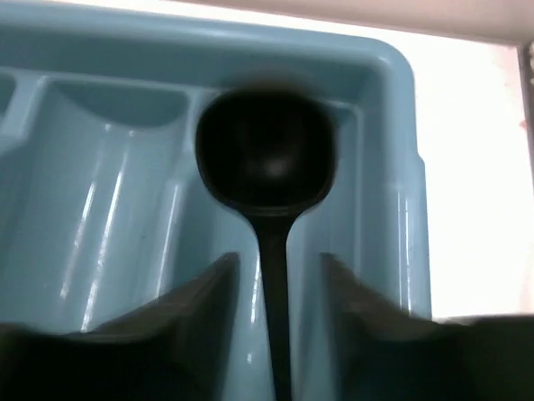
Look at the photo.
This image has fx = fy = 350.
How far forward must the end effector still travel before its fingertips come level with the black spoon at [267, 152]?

0.8 cm

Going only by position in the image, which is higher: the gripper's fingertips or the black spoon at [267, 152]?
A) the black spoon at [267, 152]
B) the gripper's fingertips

A) the black spoon at [267, 152]

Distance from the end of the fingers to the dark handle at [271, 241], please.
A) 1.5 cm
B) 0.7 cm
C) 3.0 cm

C) 3.0 cm

